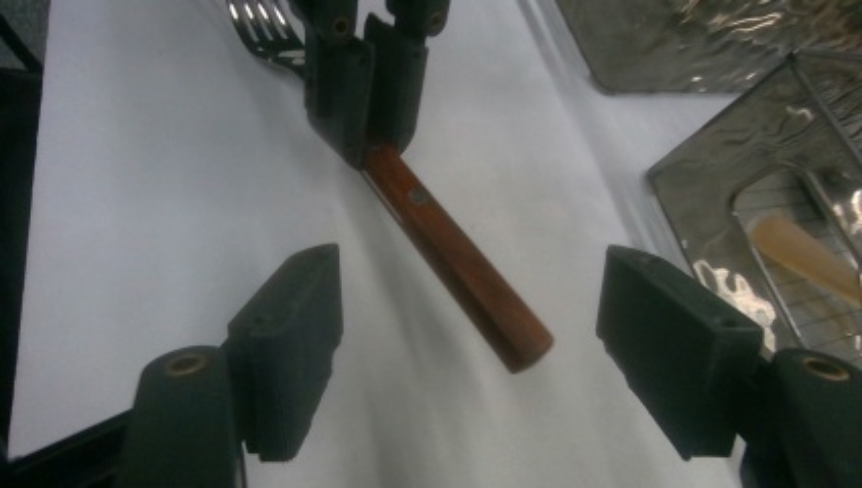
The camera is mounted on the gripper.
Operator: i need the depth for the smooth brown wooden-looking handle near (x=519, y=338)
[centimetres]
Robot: 12.0
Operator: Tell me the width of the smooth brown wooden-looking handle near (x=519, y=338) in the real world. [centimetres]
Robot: 1.2
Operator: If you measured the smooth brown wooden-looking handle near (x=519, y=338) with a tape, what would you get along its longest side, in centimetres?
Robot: 8.5
